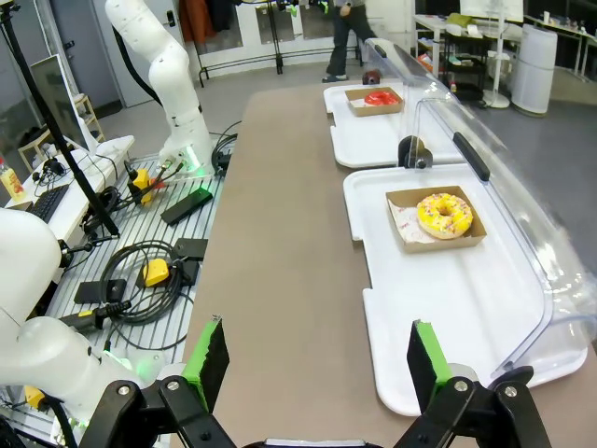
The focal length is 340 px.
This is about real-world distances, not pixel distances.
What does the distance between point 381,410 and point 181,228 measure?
69.9 centimetres

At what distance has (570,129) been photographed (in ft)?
7.988

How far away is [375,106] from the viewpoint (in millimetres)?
846

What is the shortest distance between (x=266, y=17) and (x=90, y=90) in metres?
2.630

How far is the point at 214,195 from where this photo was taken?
95.6cm

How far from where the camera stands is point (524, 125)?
2.525 metres

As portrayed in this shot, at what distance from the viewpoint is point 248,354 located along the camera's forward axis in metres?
0.434

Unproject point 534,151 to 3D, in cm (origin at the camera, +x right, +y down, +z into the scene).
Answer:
(188.7, -64.3, 220.5)

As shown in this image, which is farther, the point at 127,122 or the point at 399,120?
the point at 127,122

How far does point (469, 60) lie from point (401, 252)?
11.243 ft

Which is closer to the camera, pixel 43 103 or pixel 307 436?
pixel 307 436

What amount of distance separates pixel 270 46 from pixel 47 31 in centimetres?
318.1

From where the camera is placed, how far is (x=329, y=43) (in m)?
4.073

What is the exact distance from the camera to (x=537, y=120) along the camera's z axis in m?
2.587

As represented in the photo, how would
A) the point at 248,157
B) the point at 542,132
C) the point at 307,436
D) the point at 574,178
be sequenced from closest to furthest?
the point at 307,436 → the point at 248,157 → the point at 574,178 → the point at 542,132

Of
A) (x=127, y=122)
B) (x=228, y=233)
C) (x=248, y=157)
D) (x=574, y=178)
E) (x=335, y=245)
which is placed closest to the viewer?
(x=335, y=245)

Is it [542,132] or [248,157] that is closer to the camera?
[248,157]

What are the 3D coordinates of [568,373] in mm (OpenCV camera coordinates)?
(347, 183, 306)

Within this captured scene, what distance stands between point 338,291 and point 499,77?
3758 millimetres

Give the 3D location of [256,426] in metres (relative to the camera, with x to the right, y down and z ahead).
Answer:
(-0.052, 0.234, 0.359)

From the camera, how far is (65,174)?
1069mm

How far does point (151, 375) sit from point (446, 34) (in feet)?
11.669

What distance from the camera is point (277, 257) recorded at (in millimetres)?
555
